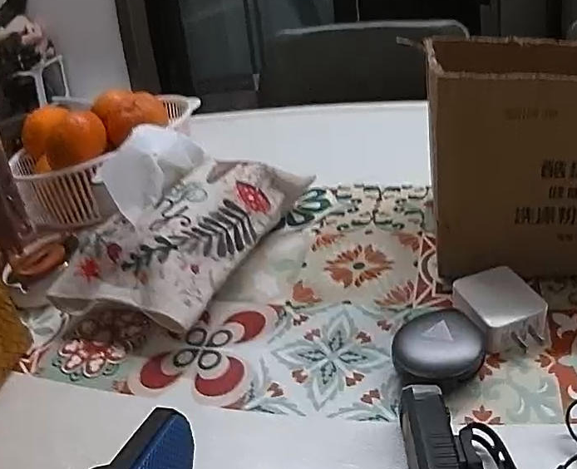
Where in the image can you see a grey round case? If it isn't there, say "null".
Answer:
<439, 347>
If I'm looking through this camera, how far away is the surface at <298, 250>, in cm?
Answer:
43.1cm
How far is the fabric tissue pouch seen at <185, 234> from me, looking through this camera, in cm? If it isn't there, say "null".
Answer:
37.1cm
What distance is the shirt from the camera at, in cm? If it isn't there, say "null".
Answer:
null
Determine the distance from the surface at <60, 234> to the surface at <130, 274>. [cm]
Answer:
24.4cm
